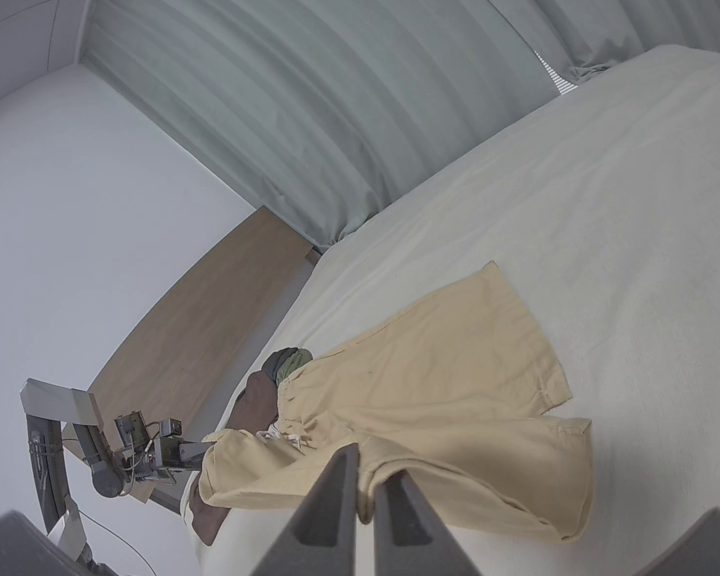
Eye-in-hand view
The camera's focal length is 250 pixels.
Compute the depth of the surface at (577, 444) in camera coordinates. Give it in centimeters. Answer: 11.4 centimetres.
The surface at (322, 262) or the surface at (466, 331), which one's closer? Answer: The surface at (466, 331).
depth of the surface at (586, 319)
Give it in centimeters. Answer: 18.8 centimetres.
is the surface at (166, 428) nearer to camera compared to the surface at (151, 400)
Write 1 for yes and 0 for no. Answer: 1
